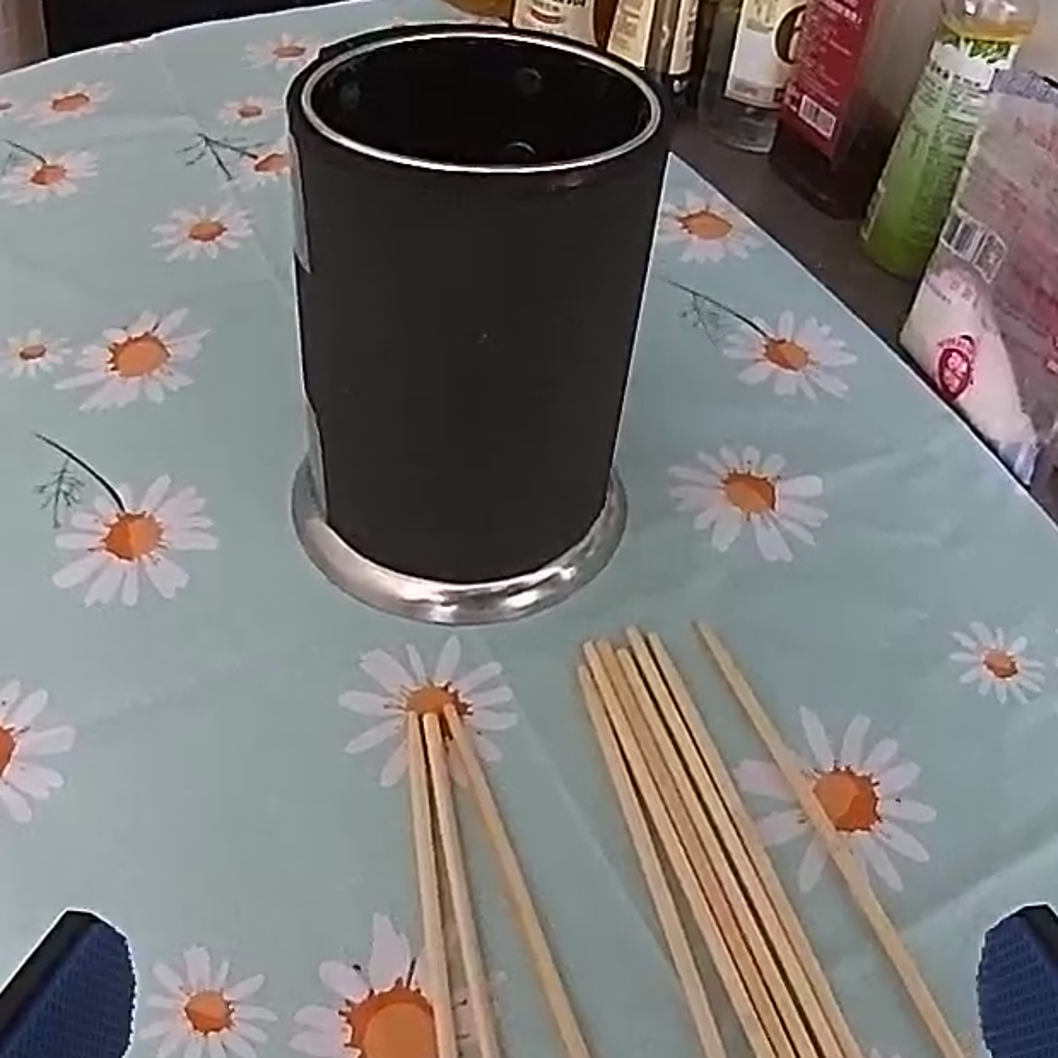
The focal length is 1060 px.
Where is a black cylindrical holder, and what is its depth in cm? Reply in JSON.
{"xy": [477, 173], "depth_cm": 23.1}
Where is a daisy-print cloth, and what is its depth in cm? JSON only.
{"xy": [164, 728], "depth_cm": 31.3}
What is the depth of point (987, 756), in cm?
33.9
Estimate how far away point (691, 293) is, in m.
0.483
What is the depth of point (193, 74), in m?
0.599
